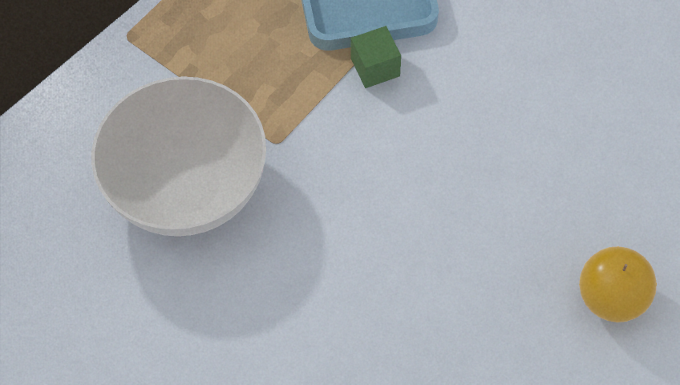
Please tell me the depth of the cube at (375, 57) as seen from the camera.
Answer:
I'd estimate 1.28 meters.
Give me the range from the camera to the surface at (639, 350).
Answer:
I'd say 1.18 meters.
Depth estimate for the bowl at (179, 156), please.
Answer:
Approximately 1.28 meters.
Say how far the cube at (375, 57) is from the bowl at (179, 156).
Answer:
Estimated: 0.21 meters.
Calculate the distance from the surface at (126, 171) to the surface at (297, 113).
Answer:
Roughly 0.18 meters in a straight line.
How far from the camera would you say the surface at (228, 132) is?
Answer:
Approximately 1.27 meters.
